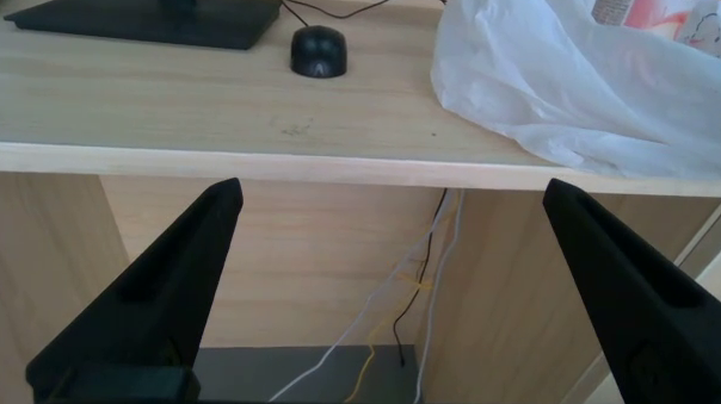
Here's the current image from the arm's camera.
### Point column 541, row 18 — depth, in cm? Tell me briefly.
Close to 24.2 centimeters.

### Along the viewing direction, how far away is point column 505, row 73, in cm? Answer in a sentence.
It's about 25.9 centimeters away.

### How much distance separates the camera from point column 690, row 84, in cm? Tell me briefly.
19.3 centimeters or so.

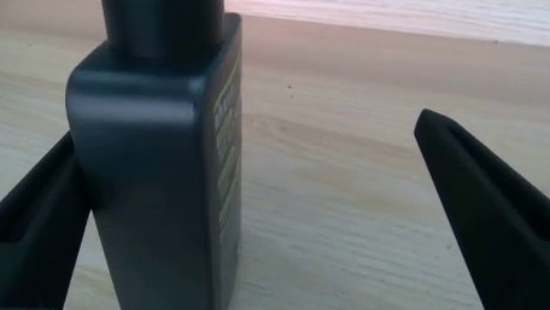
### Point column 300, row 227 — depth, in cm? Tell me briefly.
Close to 19.4 centimeters.

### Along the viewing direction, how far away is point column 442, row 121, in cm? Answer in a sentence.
It's about 11.9 centimeters away.

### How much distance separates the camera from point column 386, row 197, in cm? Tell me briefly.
21.4 centimeters or so.

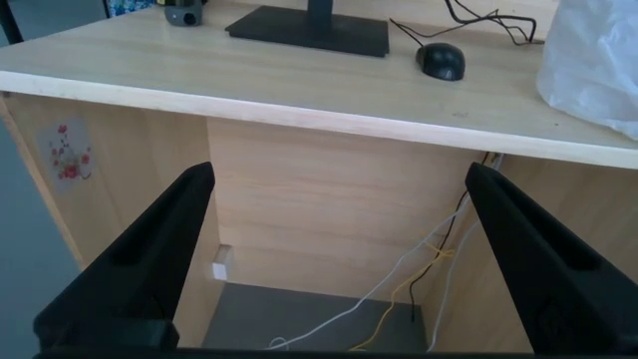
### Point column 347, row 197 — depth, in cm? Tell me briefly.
Close to 90.3 centimeters.

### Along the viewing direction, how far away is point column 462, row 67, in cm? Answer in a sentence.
It's about 38.3 centimeters away.

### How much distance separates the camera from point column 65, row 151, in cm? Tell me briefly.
42.5 centimeters or so.

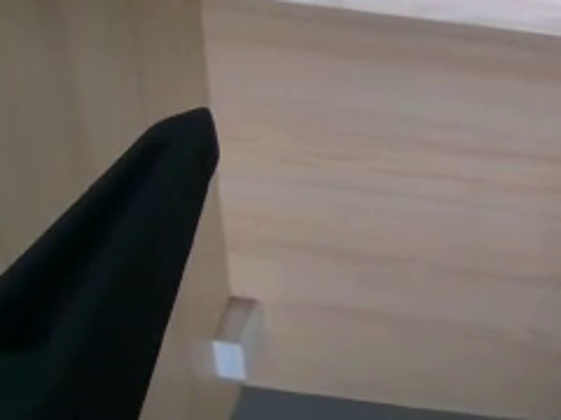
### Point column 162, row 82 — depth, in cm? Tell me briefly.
Close to 76.1 centimeters.

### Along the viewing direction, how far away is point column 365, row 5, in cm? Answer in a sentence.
It's about 28.4 centimeters away.

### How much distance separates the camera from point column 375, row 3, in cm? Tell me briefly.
28.3 centimeters or so.

